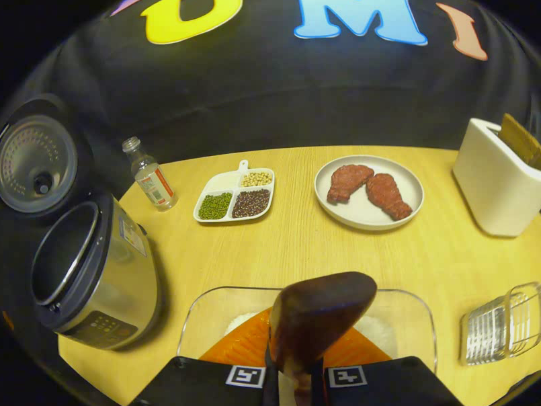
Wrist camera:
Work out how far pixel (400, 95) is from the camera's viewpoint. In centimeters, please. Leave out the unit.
47.1
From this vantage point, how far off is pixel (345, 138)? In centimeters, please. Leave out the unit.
59.7
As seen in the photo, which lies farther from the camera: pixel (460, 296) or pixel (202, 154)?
pixel (202, 154)
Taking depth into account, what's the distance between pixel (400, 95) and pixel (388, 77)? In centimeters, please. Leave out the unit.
7.1
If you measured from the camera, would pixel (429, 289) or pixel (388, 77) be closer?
pixel (429, 289)
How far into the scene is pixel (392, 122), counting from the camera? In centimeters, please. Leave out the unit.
53.4
